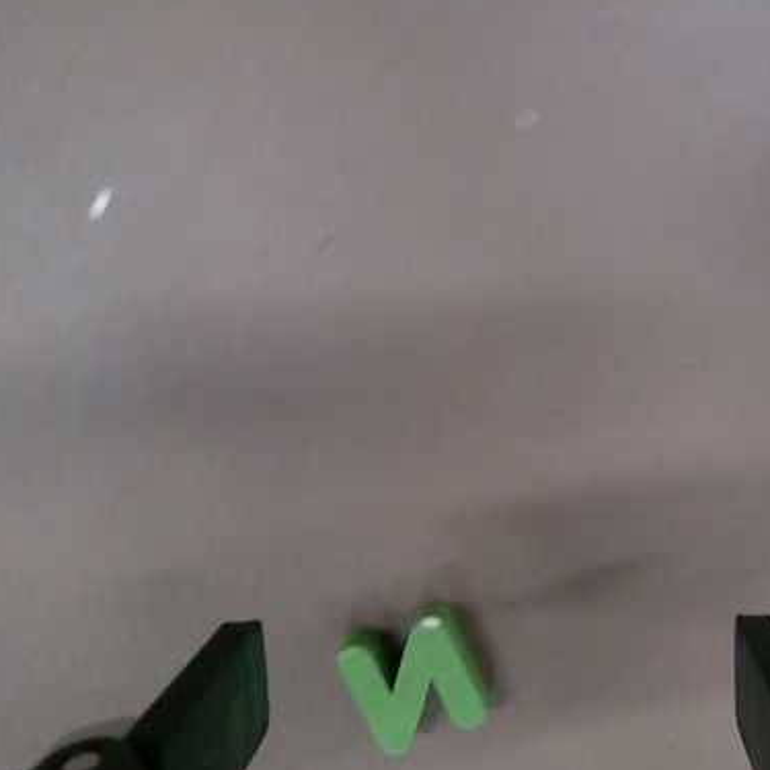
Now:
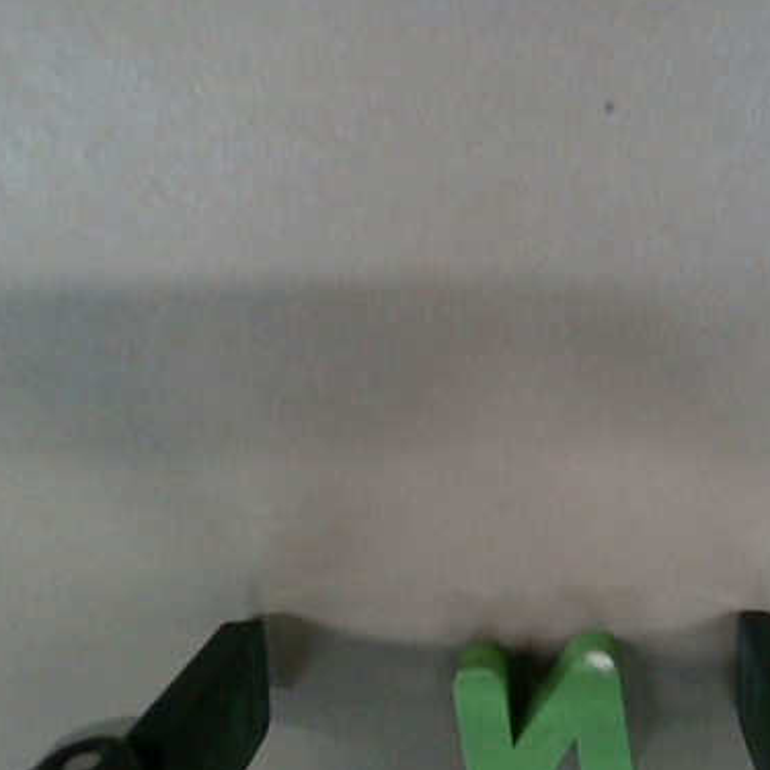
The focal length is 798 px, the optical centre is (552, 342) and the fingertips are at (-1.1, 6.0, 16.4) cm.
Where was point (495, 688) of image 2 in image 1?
[367, 656]
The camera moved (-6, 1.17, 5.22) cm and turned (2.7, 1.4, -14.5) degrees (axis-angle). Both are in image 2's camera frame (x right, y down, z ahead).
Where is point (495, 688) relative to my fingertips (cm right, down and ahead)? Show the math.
Match in image 1: (367, 656)
Lens distortion: small
Without the rotation = (367, 656) rotated by (-2.7, -1.4, 14.5) degrees = (263, 642)
Shift in x = 263 - 495 = -232 px
Pixels from centre = 263 - 552 = -289 px
Depth = (focal length * move right - pixels from centre * move ahead) / shift = (798 * (-6) - (-289) * 5.22) / (-232) = (-4788 - (-1508.58)) / (-232) = -3279.42 / (-232) = 14.1 cm
Right of the camera = (x - centre x) * depth / focal length = (495 - 552) * 14.1 / 798 = -1.0 cm
Down from the camera = (y - centre y) * depth / focal length = (688 - 342) * 14.1 / 798 = 6.1 cm
From the fingertips = (right, down, depth) - fingertips = (-1.0, 6.1, 14.1) - (-1.1, 6.0, 16.4) = (0.1, 0.1, -2.3) cm
Between the fingers? yes
